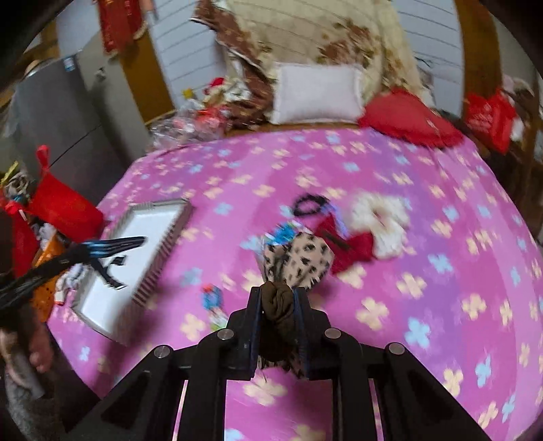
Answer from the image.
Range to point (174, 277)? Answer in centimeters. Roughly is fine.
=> Roughly 33cm
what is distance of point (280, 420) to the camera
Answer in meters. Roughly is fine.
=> Roughly 0.17m
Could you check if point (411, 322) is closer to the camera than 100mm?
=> No
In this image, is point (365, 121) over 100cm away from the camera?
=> No
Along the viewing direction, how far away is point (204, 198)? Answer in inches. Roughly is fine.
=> Roughly 19in
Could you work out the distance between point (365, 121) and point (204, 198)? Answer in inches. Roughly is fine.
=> Roughly 25in
